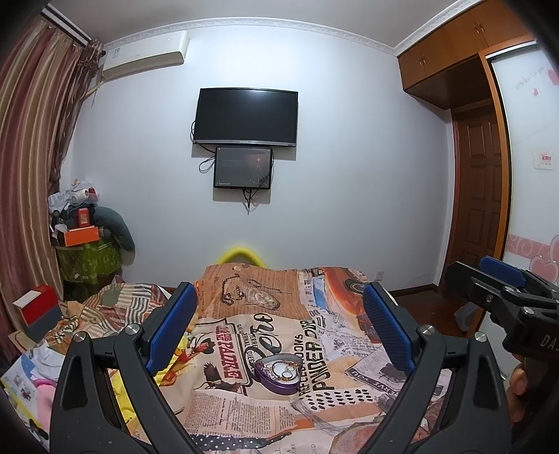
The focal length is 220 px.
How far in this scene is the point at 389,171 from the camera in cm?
165.9

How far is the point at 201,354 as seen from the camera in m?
0.397

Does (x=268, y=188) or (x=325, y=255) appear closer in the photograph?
(x=268, y=188)

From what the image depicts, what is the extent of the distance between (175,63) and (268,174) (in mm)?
1310

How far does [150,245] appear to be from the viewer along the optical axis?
1.490m

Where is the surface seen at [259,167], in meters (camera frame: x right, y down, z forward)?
(-0.143, -0.395, 1.443)

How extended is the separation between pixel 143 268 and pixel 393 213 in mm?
2219

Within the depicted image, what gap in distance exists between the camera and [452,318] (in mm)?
1348

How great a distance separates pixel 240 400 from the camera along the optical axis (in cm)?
28.1

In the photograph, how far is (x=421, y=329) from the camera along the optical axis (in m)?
0.079

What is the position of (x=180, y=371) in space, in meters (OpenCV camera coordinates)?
(-0.223, 0.327, 0.358)

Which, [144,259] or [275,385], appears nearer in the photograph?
[275,385]

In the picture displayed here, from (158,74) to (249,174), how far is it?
1.257 m

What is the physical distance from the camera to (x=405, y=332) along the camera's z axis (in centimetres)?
8.2

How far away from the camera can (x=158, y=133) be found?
1368mm

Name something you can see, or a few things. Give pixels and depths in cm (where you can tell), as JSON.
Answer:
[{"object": "orange box", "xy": [79, 238]}, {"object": "purple heart-shaped jewelry box", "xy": [280, 373], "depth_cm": 35.9}, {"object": "printed bedspread", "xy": [324, 353], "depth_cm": 46.0}, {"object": "TV", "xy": [246, 117], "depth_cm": 137.9}, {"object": "wooden door", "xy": [480, 196]}]

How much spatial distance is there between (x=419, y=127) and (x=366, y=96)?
25.73 inches

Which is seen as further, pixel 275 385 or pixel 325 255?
pixel 325 255
